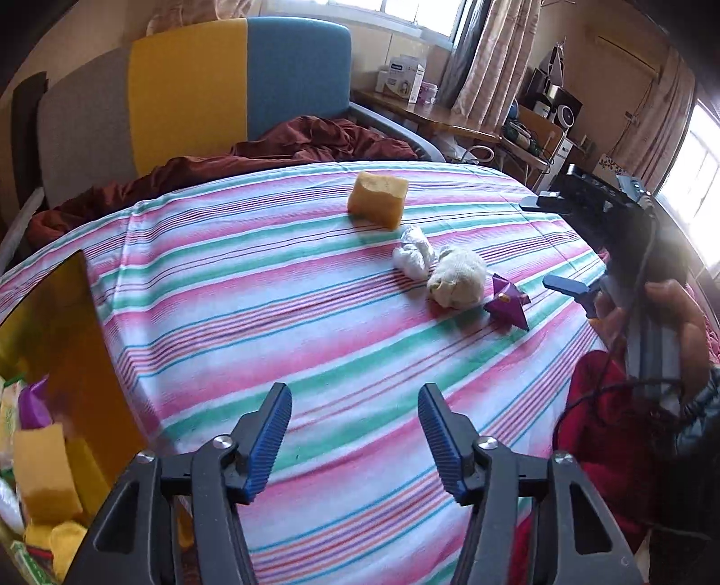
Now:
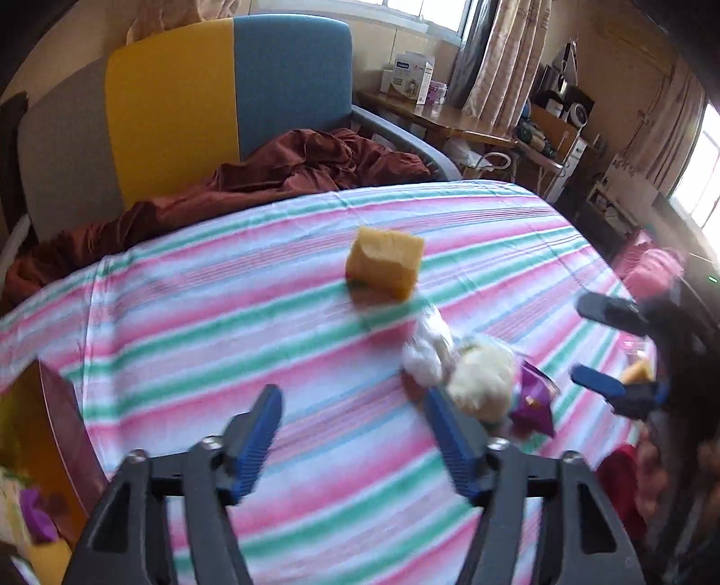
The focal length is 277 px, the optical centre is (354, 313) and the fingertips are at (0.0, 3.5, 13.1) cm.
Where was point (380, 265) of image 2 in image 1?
[375, 196]
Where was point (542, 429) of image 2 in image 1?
[517, 323]
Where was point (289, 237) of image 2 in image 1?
[302, 187]
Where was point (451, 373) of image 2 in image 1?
[432, 271]
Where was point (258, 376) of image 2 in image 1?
[280, 266]
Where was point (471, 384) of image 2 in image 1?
[448, 270]
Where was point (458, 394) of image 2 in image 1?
[438, 279]
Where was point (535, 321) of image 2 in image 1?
[505, 257]
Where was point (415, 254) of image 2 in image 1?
[402, 190]
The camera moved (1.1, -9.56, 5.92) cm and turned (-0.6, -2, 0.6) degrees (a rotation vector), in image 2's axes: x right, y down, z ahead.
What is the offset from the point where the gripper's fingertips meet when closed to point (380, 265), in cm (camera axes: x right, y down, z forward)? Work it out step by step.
Match in image 1: (375, 196)
Lens distortion: too large to triangulate
Estimated depth ≈ 23.4 cm
Right of the camera = (x − centre x) × depth / focal length = (380 − 354) × 23.4 / 277 = 2.2 cm
Down from the camera = (y − centre y) × depth / focal length = (265 − 313) × 23.4 / 277 = -4.1 cm
Offset = (right, down, depth) − fingertips = (2.2, -4.1, 23.4) − (0.0, 3.5, 13.1) = (2.2, -7.6, 10.3) cm
Between the fingers? no
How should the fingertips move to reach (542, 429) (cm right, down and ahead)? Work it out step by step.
Match in image 1: (517, 323)
Lens distortion: too large to triangulate
Estimated depth ≈ 18.4 cm
Right of the camera ≈ 16.4 cm
Down from the camera ≈ 10.1 cm
Offset = (right, down, depth) − fingertips = (16.4, 10.1, 18.4) − (0.0, 3.5, 13.1) = (16.4, 6.6, 5.3) cm
Between the fingers? no
